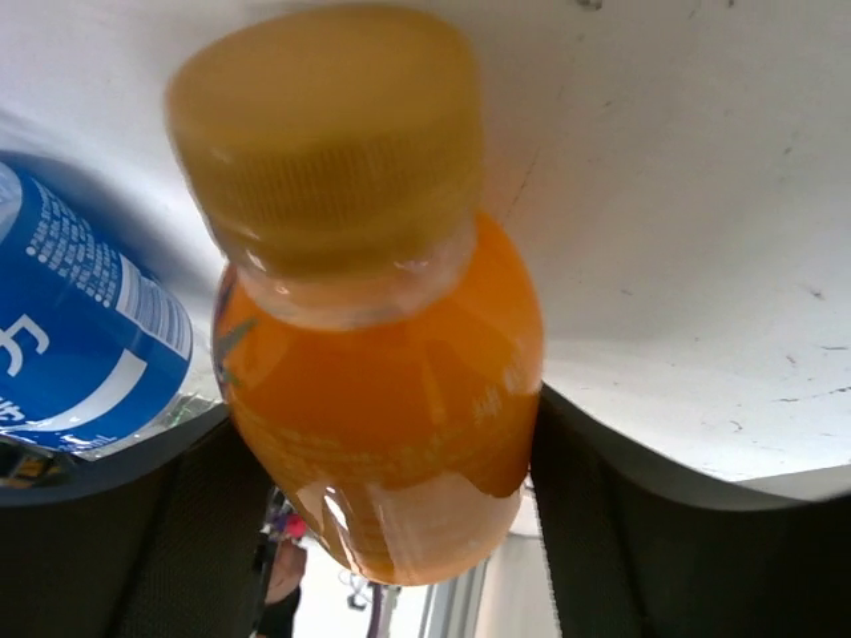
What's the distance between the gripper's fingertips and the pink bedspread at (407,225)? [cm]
Not visible.

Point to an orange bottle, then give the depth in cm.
(391,399), 8.5 cm

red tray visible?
No.

